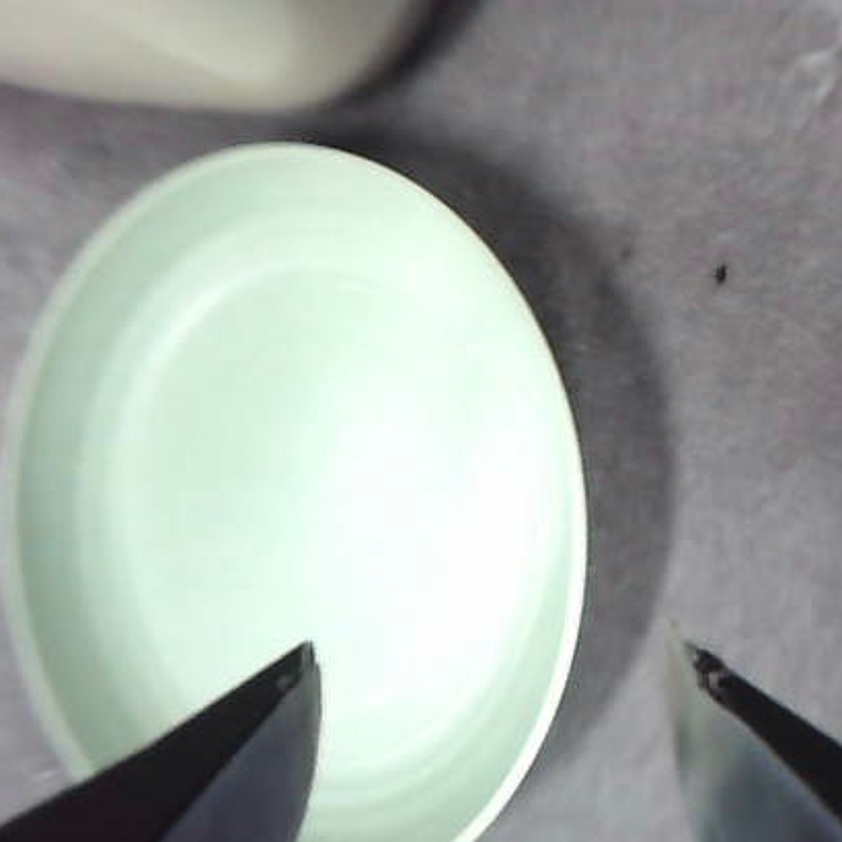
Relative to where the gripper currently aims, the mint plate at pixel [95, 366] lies 0.121 m left and 0.005 m up.
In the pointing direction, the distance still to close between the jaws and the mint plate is 0.160 m.
